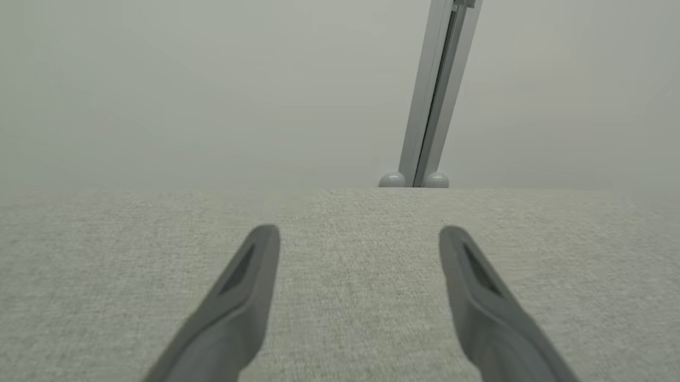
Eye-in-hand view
Tell me whether the grey upright post @ (441, 50) is closer to the camera than point (100, 337). True or false?
false
Tell me whether point (562, 287) is closer to the camera than point (669, 375). True or false?
false
Tell me whether point (29, 373) is closer to the camera than point (240, 325). True or false?
false
